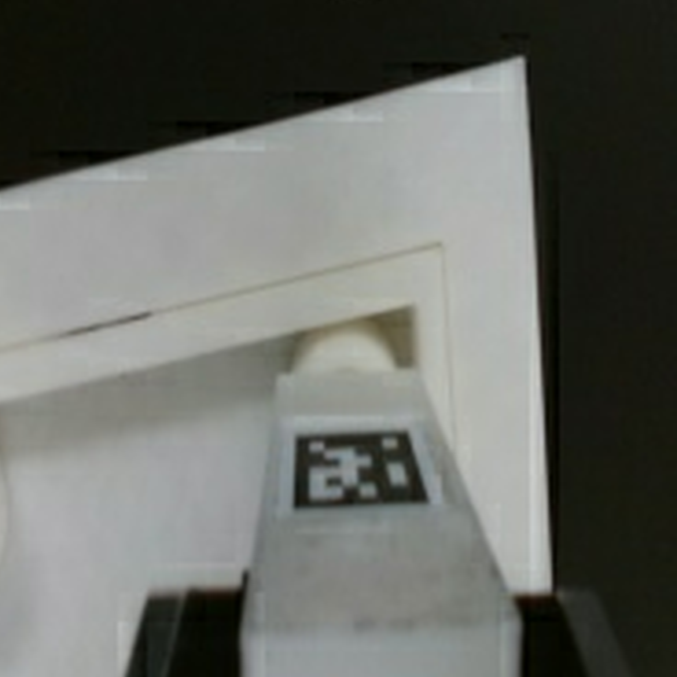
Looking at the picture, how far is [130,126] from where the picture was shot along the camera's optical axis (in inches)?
6.19

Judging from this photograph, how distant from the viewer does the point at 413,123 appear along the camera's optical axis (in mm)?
129

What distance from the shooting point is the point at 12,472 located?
164 mm

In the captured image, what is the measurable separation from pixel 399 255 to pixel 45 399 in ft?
0.335

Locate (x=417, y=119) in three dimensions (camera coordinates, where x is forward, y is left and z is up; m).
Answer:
(0.129, -0.018, 0.027)

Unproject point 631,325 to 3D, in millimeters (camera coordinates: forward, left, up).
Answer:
(162, -81, 2)

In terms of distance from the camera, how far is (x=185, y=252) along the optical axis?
0.133 m

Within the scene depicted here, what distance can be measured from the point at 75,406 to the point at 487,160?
0.382 ft

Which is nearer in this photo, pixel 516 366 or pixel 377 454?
pixel 377 454

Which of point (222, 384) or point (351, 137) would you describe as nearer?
point (351, 137)

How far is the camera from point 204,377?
0.162 meters

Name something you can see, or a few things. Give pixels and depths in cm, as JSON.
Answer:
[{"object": "leg", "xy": [362, 505], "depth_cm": 7.5}]

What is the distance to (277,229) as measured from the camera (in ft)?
0.433

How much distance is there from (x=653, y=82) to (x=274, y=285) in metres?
0.106

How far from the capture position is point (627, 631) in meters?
0.172

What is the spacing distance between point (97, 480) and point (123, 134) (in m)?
0.055

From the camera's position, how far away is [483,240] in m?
0.132

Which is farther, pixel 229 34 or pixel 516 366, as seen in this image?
pixel 229 34
